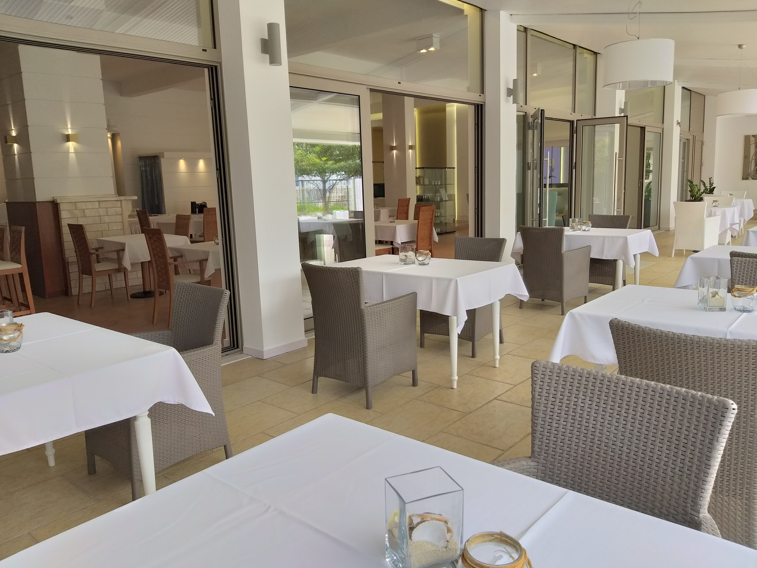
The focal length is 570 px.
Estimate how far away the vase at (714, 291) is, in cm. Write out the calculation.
Edges: (712, 275), (712, 311)
True span ≈ 15.5 cm
Span in pixels = 311 - 275 = 36 px
Depth = focal length · true span / span in pixels = 570 · 15.5 / 36 = 245.4 cm
